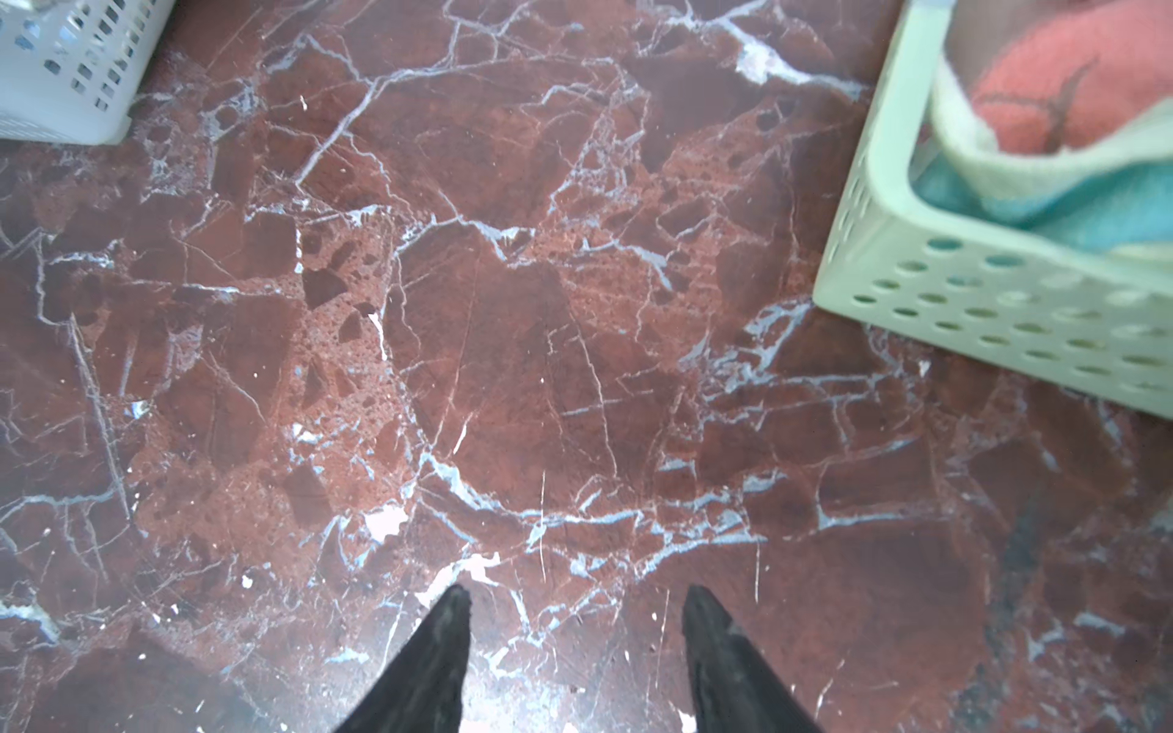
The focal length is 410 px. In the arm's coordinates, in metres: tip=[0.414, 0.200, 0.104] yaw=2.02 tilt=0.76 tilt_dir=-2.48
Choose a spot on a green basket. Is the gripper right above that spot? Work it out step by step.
Green basket: at (990, 310)
Where the gripper would land: (607, 550)
Gap right in the picture ≈ 0.133 m
Gap up in the picture ≈ 0.076 m
Picture right, in the arm's axes = (cos(yaw), sin(yaw)) = (cos(2.02), sin(2.02)) = (-0.434, 0.901)
Picture up, in the arm's axes = (-sin(yaw), cos(yaw)) = (-0.901, -0.434)
Move = gap right × picture right + gap up × picture up = 0.133 × (-0.434, 0.901) + 0.076 × (-0.901, -0.434) = (-0.126, 0.087) m
New position = tip + move = (0.414, 0.200) + (-0.126, 0.087) = (0.288, 0.287) m
Length of the move = √((-0.126)² + 0.087²) = 0.153 m
Lined up (within 0.02 m)? 0.153 ≥ 0.02, so no
